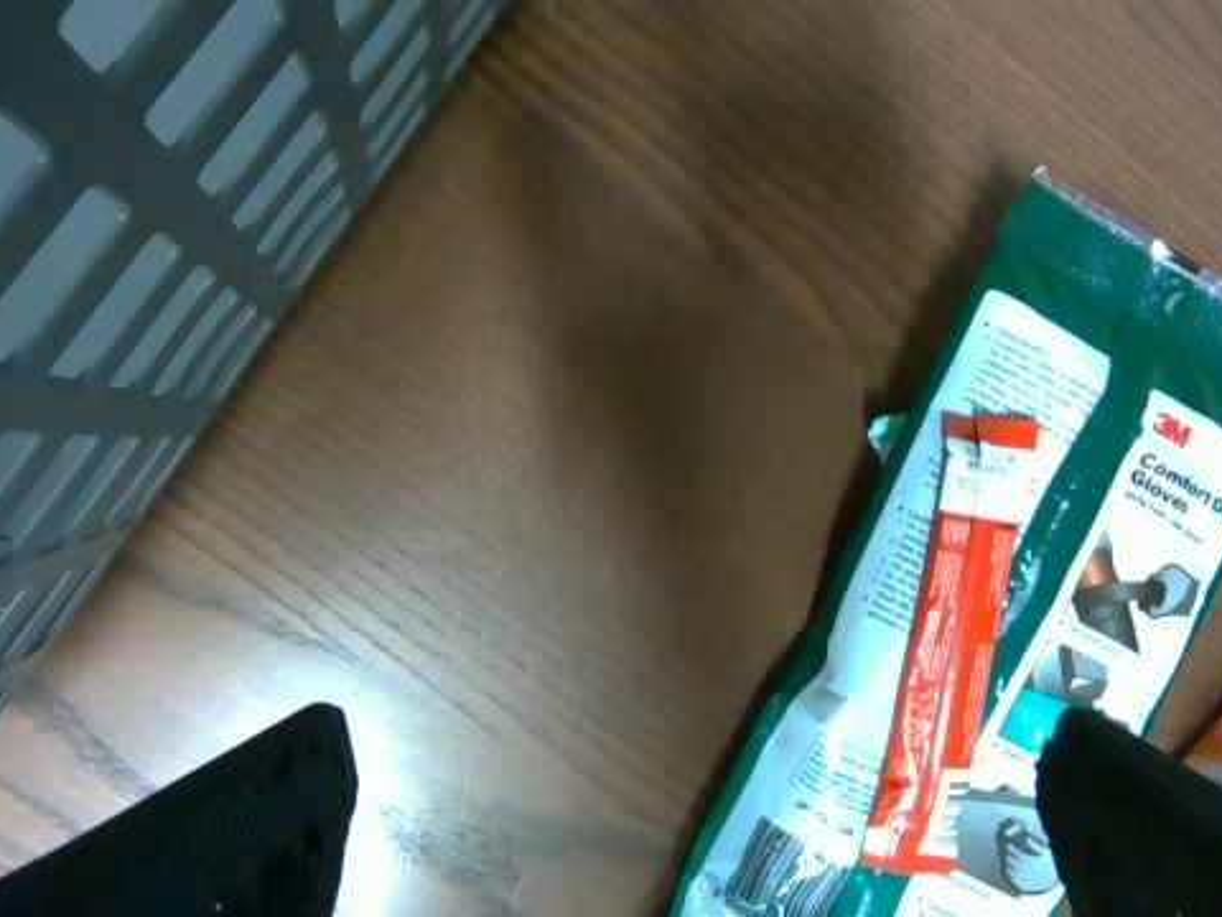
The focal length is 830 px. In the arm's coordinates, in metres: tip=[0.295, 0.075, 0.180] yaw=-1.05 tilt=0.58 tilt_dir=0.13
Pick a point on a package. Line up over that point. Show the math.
Package: at (1111, 345)
Where the gripper would land: (552, 597)
Gap right in the picture: about 0.180 m
Gap up in the picture: about 0.086 m
Picture right, in the arm's axes = (cos(yaw), sin(yaw)) = (cos(-1.05), sin(-1.05)) = (0.498, -0.867)
Picture up, in the arm's axes = (-sin(yaw), cos(yaw)) = (0.867, 0.498)
Move = gap right * picture right + gap up * picture up = 0.180 * (0.498, -0.867) + 0.086 * (0.867, 0.498) = (0.164, -0.113) m
Target = tip + move = (0.295, 0.075) + (0.164, -0.113) = (0.459, -0.038) m
Distance to move = sqrt(0.164^2 + (-0.113)^2) = 0.199 m
Lined up before the move (within 0.02 m)? 0.199 >= 0.02, so no
